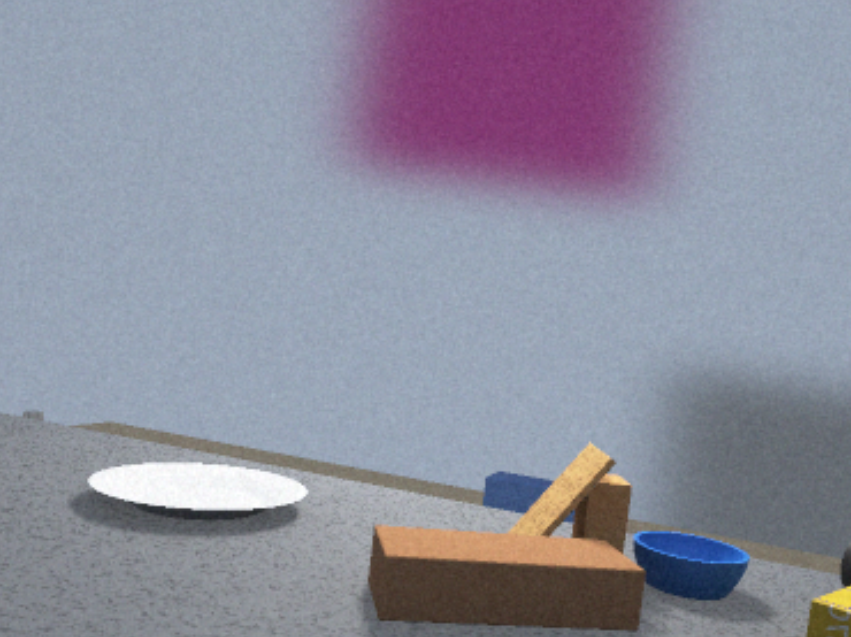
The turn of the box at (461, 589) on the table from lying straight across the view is 9°.
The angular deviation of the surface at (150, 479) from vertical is 72°.
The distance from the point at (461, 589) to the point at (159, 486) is 35.6 cm.
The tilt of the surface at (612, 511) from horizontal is 90°.
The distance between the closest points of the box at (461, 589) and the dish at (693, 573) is 4.3 cm.
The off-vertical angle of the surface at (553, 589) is 0°.
